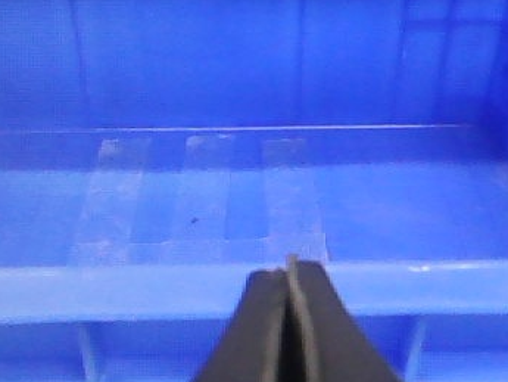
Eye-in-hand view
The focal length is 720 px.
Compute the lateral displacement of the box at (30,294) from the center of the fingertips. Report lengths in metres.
0.05 metres left.
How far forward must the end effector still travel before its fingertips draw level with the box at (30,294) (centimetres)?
3 centimetres.
